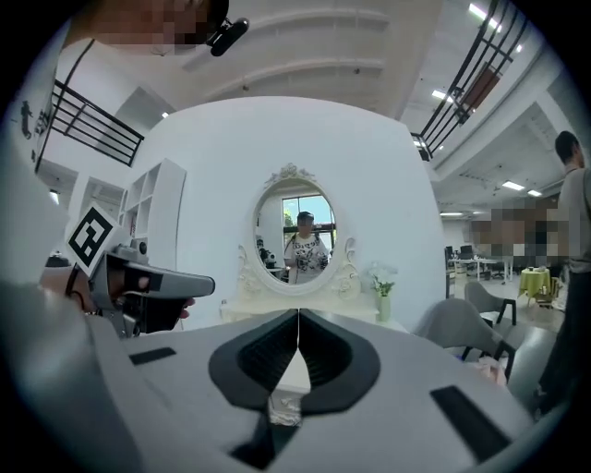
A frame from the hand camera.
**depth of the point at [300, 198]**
~77.6 cm.

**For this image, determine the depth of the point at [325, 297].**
~65.5 cm.

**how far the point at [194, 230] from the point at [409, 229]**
~141.4 cm.

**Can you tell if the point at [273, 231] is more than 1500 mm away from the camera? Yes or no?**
No.

